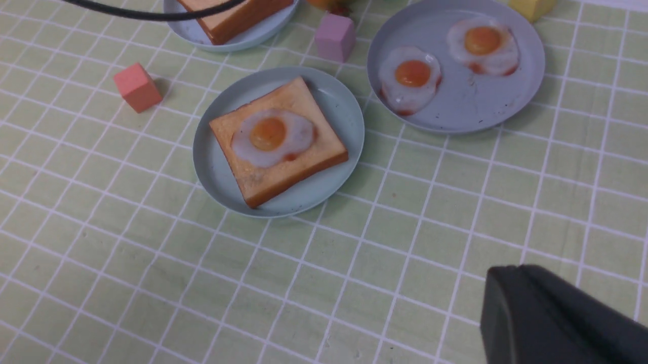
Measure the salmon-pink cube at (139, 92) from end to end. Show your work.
True span ≈ 5.0 cm
Edges: (126, 69), (148, 108)
Span in the image = sqrt((148 - 126)^2 + (108 - 69)^2) = 45 px
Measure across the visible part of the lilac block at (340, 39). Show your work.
True span ≈ 4.8 cm
Edges: (316, 32), (354, 43)
Span in the image = sqrt((354 - 316)^2 + (43 - 32)^2) = 40 px
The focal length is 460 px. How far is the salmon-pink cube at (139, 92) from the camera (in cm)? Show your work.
Distance from the camera = focal length * true span / span in the image = 460 * 5.0 / 45 = 51.1 cm
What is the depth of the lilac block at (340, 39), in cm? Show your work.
Distance from the camera = focal length * true span / span in the image = 460 * 4.8 / 40 = 55.2 cm
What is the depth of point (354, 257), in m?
0.438
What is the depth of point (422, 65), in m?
0.510
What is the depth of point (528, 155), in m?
0.456
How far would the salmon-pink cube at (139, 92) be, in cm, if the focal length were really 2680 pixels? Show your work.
Distance from the camera = focal length * true span / span in the image = 2680 * 5.0 / 45 = 297.8 cm
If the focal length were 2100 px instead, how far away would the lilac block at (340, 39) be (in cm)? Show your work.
Distance from the camera = focal length * true span / span in the image = 2100 * 4.8 / 40 = 252.0 cm
